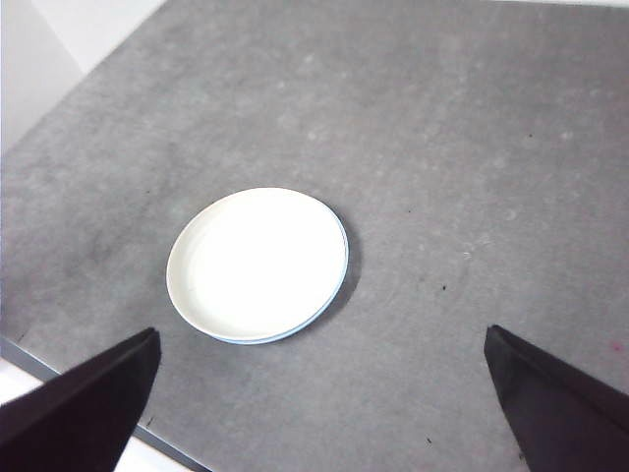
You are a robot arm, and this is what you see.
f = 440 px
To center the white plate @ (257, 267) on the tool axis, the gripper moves 76 mm left and 149 mm down.
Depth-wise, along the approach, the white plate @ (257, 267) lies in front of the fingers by 360 mm.
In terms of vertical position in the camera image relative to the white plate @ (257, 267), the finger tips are further down.
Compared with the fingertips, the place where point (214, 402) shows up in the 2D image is lower.
